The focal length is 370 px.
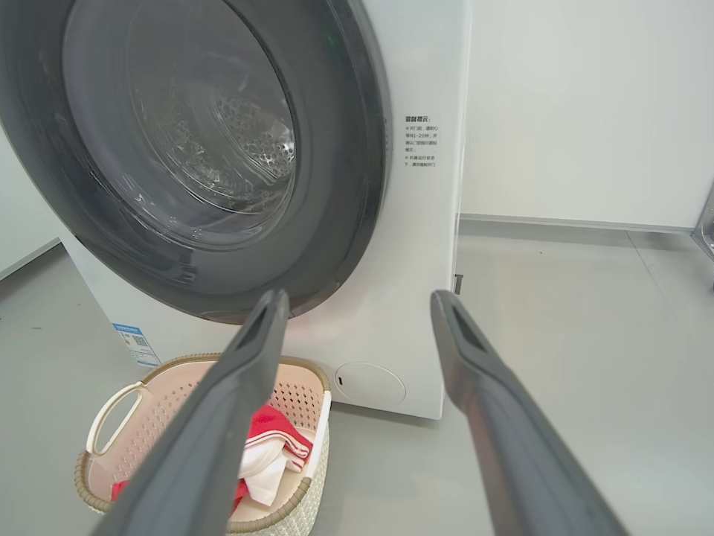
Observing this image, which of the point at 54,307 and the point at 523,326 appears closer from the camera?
the point at 523,326

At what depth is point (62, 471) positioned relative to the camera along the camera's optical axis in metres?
0.527

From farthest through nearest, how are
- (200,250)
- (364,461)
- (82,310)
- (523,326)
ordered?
(82,310), (523,326), (364,461), (200,250)

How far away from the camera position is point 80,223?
17.46 inches

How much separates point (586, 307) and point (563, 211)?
0.261 meters

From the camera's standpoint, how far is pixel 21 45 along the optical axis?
33.7cm

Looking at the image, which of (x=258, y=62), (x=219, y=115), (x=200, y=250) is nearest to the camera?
(x=258, y=62)

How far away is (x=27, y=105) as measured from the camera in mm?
373

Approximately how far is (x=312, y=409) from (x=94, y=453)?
26.9cm

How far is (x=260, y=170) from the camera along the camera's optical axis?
1.357ft

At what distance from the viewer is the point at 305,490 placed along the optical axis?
34.6 cm

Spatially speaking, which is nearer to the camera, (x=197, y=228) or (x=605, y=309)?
(x=197, y=228)

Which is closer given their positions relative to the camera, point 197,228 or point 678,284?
point 197,228

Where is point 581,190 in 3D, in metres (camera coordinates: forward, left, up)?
(0.860, -0.522, 0.179)

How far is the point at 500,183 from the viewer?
90.0cm

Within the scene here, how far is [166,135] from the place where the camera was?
0.422 metres

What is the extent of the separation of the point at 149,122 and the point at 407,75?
0.315 metres

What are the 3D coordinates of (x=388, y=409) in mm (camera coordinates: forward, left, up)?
(540, -46, -206)

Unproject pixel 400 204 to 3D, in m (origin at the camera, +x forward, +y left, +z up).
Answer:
(0.348, -0.041, 0.060)

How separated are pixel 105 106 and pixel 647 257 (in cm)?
110.5

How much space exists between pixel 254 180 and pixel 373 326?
0.224 m

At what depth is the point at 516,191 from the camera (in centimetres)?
90.3
